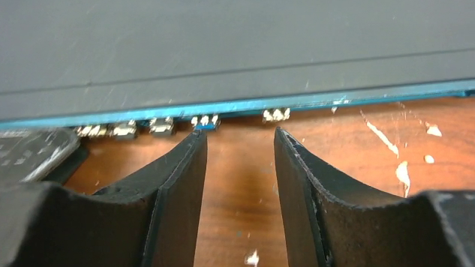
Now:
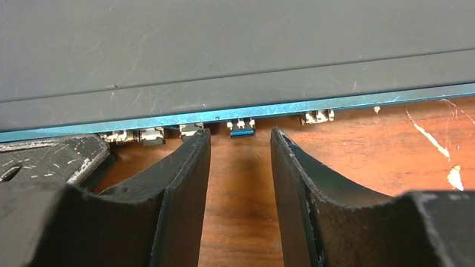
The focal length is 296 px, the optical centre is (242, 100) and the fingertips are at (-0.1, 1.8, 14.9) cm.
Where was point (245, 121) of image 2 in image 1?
[209, 117]
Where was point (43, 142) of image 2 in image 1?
[16, 133]
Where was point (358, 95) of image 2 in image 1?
[309, 94]
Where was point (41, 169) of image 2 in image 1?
[12, 158]
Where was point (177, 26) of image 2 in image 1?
[148, 30]
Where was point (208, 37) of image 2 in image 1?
[177, 40]
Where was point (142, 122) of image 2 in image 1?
[113, 117]
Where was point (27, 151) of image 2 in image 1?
[0, 141]
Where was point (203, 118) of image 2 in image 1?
[169, 113]
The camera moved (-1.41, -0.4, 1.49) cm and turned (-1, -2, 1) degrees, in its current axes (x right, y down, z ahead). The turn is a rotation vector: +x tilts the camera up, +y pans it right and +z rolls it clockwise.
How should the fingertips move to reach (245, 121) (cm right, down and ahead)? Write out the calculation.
Same point in image 1: (209, 117)
Lens distortion: small
With the camera's turn undone = (209, 117) rotated by (1, 2, -1) degrees = (220, 112)
Shift in x = 220 - 245 = -25 px
Pixels from centre = 220 - 242 = -22 px
Depth = (focal length * move right - pixels from centre * move ahead) / shift = (296 * (-1.41) - (-22) * 1.49) / (-25) = (-417.36 - (-32.78)) / (-25) = -384.58 / (-25) = 15.4 cm
Right of the camera = (x - centre x) * depth / focal length = (245 - 242) * 15.4 / 296 = 0.2 cm
Down from the camera = (y - centre y) * depth / focal length = (121 - 100) * 15.4 / 296 = 1.1 cm
Offset = (right, down, depth) - fingertips = (0.2, 1.1, 15.4) - (-0.1, 1.8, 14.9) = (0.3, -0.7, 0.5) cm
Is that point where the fingertips would close? maybe
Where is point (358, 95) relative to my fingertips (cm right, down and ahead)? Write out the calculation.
Same point in image 1: (309, 94)
Lens distortion: small
With the camera's turn undone = (309, 94) rotated by (1, 2, -1) degrees = (320, 87)
Shift in x = 320 - 358 = -38 px
Pixels from centre = 320 - 242 = 78 px
Depth = (focal length * move right - pixels from centre * move ahead) / shift = (296 * (-1.41) - 78 * 1.49) / (-38) = (-417.36 - 116.22) / (-38) = -533.58 / (-38) = 14.0 cm
Right of the camera = (x - centre x) * depth / focal length = (358 - 242) * 14.0 / 296 = 5.5 cm
Down from the camera = (y - centre y) * depth / focal length = (95 - 100) * 14.0 / 296 = -0.2 cm
Offset = (right, down, depth) - fingertips = (5.5, -0.2, 14.0) - (-0.1, 1.8, 14.9) = (5.6, -2.0, -0.9) cm
Is that point where the fingertips would close? no
